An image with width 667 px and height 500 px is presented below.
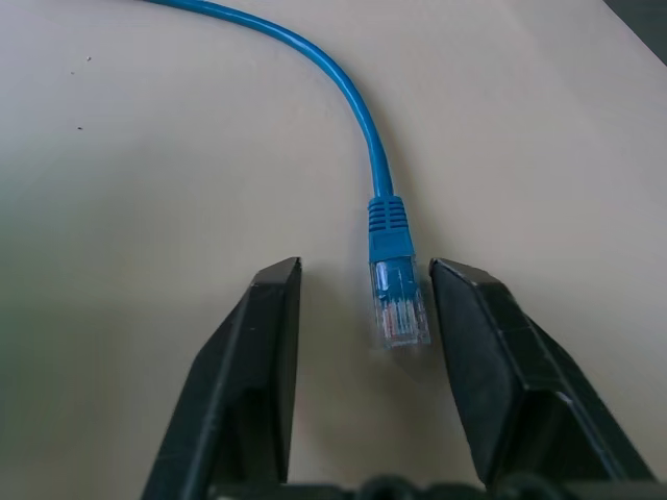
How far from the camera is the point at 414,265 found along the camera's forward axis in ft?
0.329

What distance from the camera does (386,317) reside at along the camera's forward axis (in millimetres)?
96

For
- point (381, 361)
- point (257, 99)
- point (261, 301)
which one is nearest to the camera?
point (261, 301)

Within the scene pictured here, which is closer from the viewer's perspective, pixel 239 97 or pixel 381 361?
pixel 381 361

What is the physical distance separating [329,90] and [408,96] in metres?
0.027

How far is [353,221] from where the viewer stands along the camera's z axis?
0.115 meters

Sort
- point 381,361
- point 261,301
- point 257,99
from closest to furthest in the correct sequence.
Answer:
point 261,301, point 381,361, point 257,99

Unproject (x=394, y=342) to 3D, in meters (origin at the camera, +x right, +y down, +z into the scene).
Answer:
(0.014, 0.021, 0.095)

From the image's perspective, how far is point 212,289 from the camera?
10.3 cm

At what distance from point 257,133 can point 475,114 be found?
0.241ft

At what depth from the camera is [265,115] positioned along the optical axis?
13.3 centimetres

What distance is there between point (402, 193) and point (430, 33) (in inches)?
3.10

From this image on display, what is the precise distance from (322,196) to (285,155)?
0.019 meters

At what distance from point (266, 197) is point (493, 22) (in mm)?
124

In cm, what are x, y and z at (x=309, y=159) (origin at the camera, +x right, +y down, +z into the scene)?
(-0.7, -2.8, 12.5)

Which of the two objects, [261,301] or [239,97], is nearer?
[261,301]

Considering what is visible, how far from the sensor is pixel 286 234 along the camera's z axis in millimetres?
112

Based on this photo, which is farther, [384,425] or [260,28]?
[260,28]

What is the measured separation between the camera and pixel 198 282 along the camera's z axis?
104 millimetres

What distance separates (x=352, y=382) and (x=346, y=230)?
4.1cm

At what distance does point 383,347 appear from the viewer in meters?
0.099

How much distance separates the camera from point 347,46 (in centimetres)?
14.9

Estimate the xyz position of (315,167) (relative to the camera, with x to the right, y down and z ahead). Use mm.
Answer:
(-5, -25, 124)
